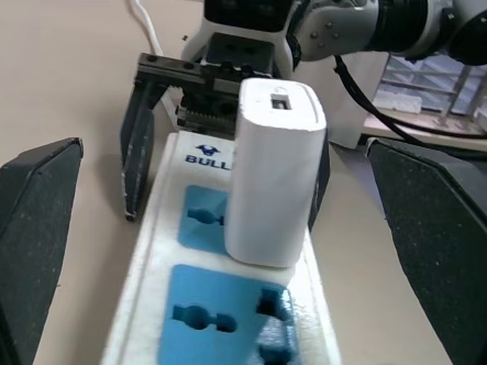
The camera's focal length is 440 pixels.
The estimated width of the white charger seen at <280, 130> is 2 centimetres.
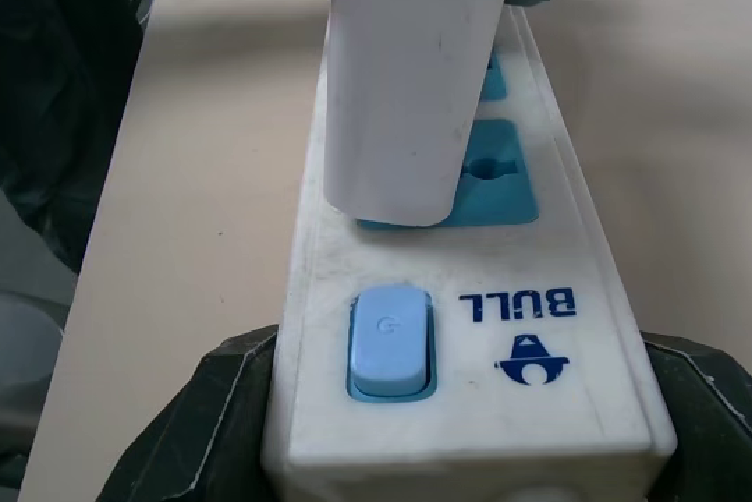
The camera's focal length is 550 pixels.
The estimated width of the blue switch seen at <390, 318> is 1 centimetre.
